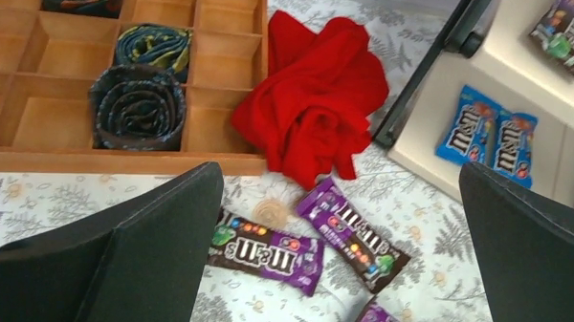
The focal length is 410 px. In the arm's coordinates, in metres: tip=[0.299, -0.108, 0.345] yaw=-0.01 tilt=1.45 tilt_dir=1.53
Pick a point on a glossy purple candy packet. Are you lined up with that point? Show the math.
Glossy purple candy packet: pixel (253, 248)
Where the gripper would land, going straight down: (246, 299)
Error right in the image ≈ -0.001 m
Error up in the image ≈ 0.046 m
Image right, in the arm's axes = (cos(yaw), sin(yaw)) = (cos(-0.01), sin(-0.01)) = (1.000, -0.010)
Image up, in the arm's axes = (-sin(yaw), cos(yaw)) = (0.010, 1.000)
Move = error right · image right + error up · image up = -0.001 · (1.000, -0.010) + 0.046 · (0.010, 1.000) = (-0.001, 0.046) m
Target = tip + move = (0.299, -0.108) + (-0.001, 0.046) = (0.298, -0.062) m
Length of the move = √((-0.001)² + 0.046²) = 0.046 m
Lined up (within 0.02 m)? 0.046 ≥ 0.02, so no
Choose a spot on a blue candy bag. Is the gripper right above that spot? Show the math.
Blue candy bag: pixel (464, 147)
Where the gripper would land, going straight down: (246, 299)
Error right in the image ≈ 0.247 m
Error up in the image ≈ 0.188 m
Image right, in the arm's axes = (cos(yaw), sin(yaw)) = (cos(-0.01), sin(-0.01)) = (1.000, -0.010)
Image up, in the arm's axes = (-sin(yaw), cos(yaw)) = (0.010, 1.000)
Move = error right · image right + error up · image up = 0.247 · (1.000, -0.010) + 0.188 · (0.010, 1.000) = (0.249, 0.186) m
Target = tip + move = (0.299, -0.108) + (0.249, 0.186) = (0.548, 0.078) m
Length of the move = √(0.249² + 0.186²) = 0.311 m
Lined up (within 0.02 m)? 0.311 ≥ 0.02, so no
